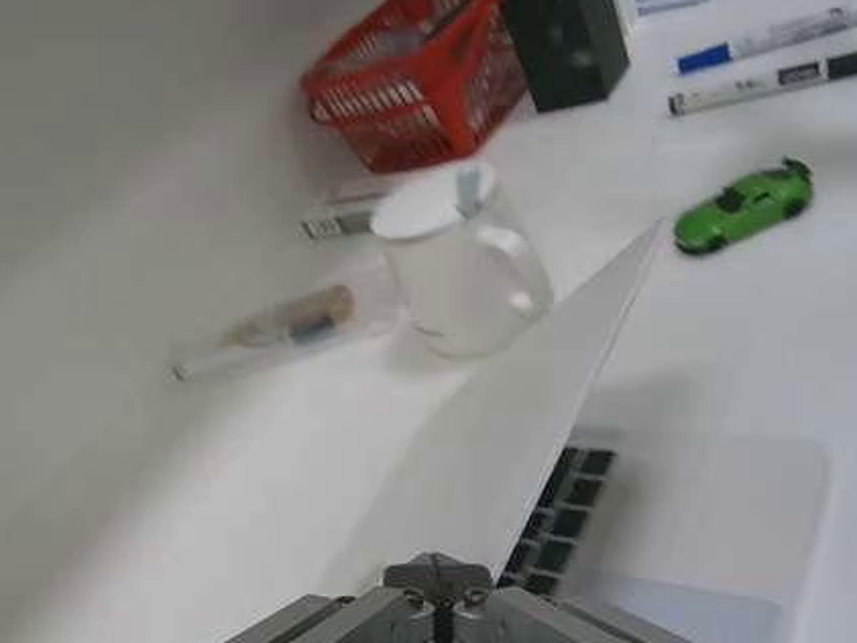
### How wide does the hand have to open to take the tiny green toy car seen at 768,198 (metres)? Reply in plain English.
For the tiny green toy car seen at 768,198, the width is 0.034 m.

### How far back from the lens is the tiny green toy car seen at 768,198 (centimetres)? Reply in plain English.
From the viewpoint of this photo, the tiny green toy car seen at 768,198 is 47.3 cm away.

